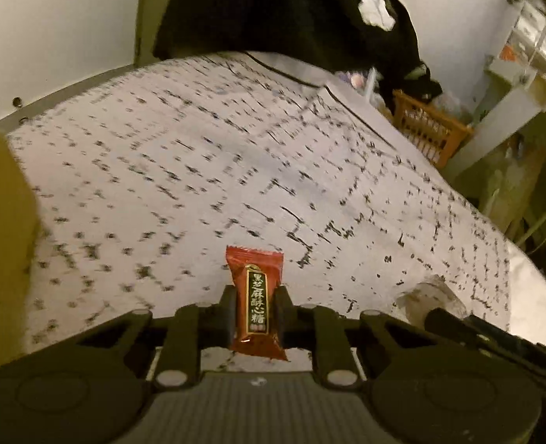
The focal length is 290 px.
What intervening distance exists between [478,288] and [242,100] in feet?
1.18

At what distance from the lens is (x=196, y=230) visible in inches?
8.83

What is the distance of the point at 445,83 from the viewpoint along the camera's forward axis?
0.63 meters

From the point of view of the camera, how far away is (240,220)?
0.24 meters

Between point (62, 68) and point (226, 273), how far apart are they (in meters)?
1.33

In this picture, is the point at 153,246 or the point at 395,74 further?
the point at 395,74

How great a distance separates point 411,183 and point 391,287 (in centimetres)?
16.7

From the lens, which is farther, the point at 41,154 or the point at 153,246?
the point at 41,154

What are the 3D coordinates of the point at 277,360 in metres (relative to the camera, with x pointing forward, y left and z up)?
(0.174, -0.003, -0.090)

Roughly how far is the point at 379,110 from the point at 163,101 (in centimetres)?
36.0

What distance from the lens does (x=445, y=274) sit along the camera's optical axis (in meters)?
0.26

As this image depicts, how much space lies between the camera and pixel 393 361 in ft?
0.21

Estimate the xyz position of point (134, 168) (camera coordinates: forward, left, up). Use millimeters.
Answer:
(245, 128, 50)

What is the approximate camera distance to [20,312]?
0.437 ft

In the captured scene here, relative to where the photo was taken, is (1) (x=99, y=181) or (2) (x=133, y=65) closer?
(1) (x=99, y=181)

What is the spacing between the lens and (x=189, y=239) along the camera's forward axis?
0.22 metres

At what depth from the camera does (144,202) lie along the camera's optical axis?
227 mm

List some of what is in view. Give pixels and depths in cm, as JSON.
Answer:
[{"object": "red wrapped candy", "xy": [256, 303], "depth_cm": 13.6}]
